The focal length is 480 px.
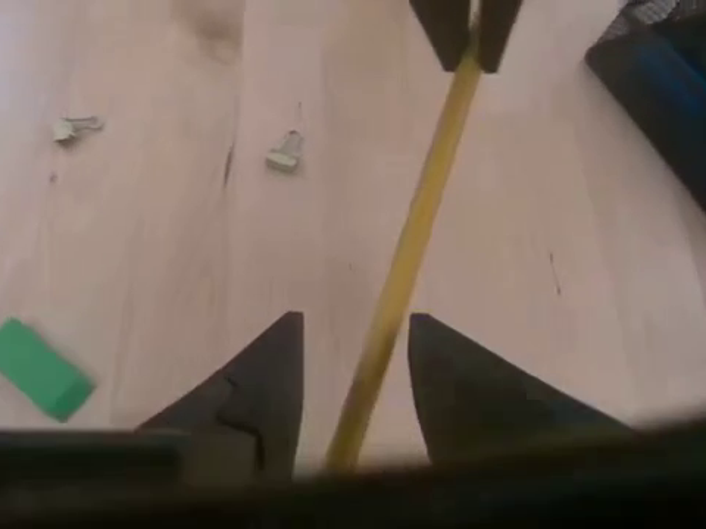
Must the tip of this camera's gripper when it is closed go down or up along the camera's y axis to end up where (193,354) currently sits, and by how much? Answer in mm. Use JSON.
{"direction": "down", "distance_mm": 23}

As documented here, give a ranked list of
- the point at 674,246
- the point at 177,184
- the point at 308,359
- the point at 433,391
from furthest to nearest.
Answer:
the point at 674,246 → the point at 177,184 → the point at 308,359 → the point at 433,391

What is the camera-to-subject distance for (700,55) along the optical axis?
28.1cm

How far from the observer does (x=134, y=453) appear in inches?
1.31

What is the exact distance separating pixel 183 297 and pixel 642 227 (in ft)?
0.775

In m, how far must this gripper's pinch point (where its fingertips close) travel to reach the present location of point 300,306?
0.117

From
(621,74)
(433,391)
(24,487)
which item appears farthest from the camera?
(621,74)

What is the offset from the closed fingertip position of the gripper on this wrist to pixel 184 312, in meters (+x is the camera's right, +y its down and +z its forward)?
(-0.079, 0.005, 0.105)

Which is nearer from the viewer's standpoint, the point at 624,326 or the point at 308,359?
the point at 308,359

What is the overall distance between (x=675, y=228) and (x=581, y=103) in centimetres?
8.6

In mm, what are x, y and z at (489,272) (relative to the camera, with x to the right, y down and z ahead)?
(66, 4, 241)

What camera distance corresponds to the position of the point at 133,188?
0.763 feet

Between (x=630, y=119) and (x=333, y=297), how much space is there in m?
0.203

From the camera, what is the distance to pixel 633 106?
11.11 inches

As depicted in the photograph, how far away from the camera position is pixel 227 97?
257 millimetres

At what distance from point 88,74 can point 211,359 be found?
175 mm

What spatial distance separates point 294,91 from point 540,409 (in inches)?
9.29

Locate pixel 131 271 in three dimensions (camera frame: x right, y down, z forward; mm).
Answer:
(-105, 3, 218)

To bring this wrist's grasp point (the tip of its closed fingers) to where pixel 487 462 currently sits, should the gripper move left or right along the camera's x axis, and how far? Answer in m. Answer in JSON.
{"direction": "right", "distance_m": 0.018}

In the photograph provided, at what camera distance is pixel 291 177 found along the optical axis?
0.806 ft

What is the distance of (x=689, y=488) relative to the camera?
3.9 centimetres

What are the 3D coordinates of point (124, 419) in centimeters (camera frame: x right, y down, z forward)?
(-9.8, 6.6, 19.6)

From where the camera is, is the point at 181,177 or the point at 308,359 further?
the point at 181,177

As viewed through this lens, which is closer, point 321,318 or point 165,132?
point 321,318

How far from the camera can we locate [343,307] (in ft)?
0.741

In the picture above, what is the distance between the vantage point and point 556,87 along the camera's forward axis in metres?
0.286

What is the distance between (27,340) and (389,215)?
178mm
